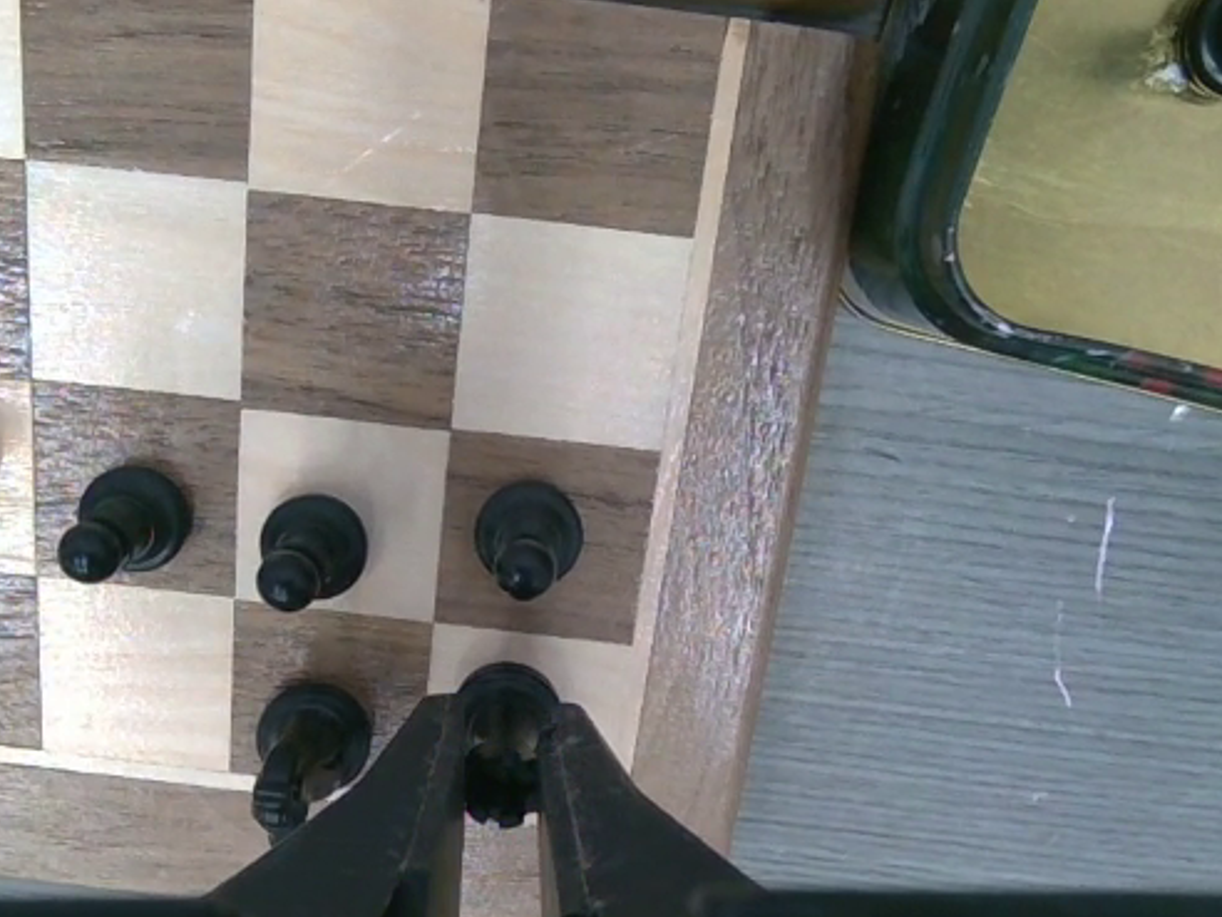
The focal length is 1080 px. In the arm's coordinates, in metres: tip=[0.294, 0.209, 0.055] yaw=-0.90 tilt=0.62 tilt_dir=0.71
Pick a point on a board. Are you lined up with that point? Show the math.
Board: pixel (373, 244)
Spot straight below the gripper: (500, 700)
Error right in the image ≈ -0.017 m
Error up in the image ≈ 0.064 m
Image right, in the arm's axes = (cos(yaw), sin(yaw)) = (cos(-0.90), sin(-0.90)) = (0.622, -0.783)
Image up, in the arm's axes = (-sin(yaw), cos(yaw)) = (0.783, 0.622)
Move = error right × image right + error up × image up = -0.017 × (0.622, -0.783) + 0.064 × (0.783, 0.622) = (0.040, 0.053) m
Target = tip + move = (0.294, 0.209) + (0.040, 0.053) = (0.334, 0.262) m
Distance to move = √(0.040² + 0.053²) = 0.066 m
Lined up (within 0.02 m)? 0.066 ≥ 0.02, so no
